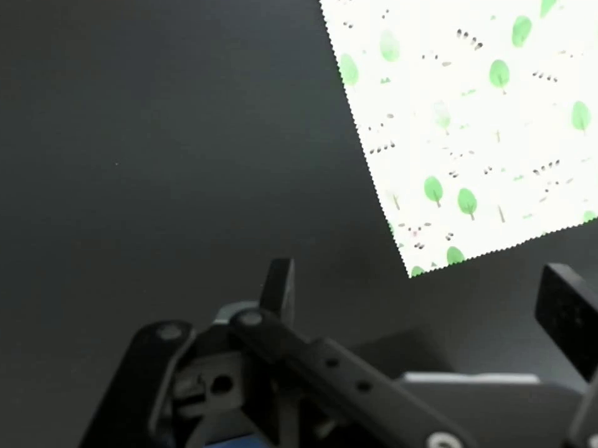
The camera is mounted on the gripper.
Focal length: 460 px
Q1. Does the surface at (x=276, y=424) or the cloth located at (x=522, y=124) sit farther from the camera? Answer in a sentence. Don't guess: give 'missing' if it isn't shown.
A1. Between the cloth located at (x=522, y=124) and the surface at (x=276, y=424), the one that lies farther from the camera is the cloth located at (x=522, y=124).

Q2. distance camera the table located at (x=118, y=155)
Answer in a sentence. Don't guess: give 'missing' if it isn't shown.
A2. The distance between the lens and the table located at (x=118, y=155) is 32.1 cm.

